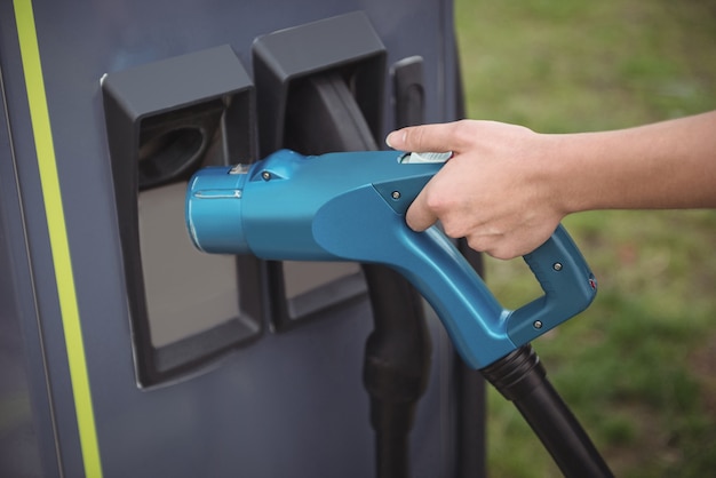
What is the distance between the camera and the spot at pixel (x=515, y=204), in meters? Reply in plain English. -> That's 1.25m.
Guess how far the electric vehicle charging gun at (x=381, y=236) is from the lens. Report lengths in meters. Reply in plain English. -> Roughly 1.29m from the viewpoint.
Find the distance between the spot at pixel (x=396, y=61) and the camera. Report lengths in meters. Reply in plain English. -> Close to 1.46m.
